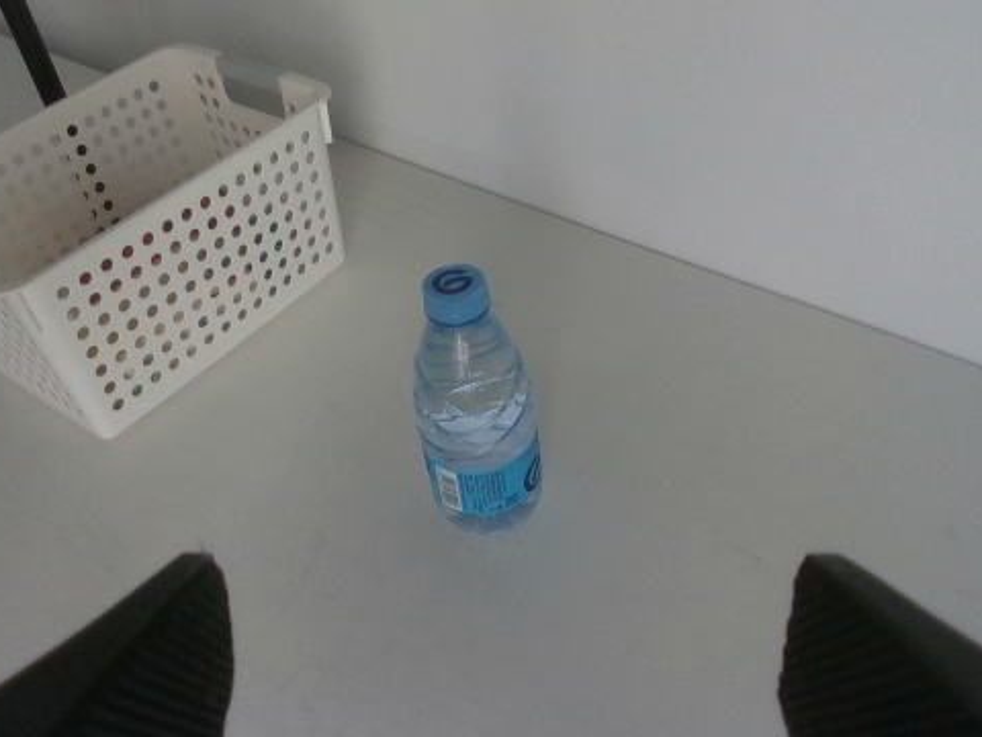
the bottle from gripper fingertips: 33.6 cm
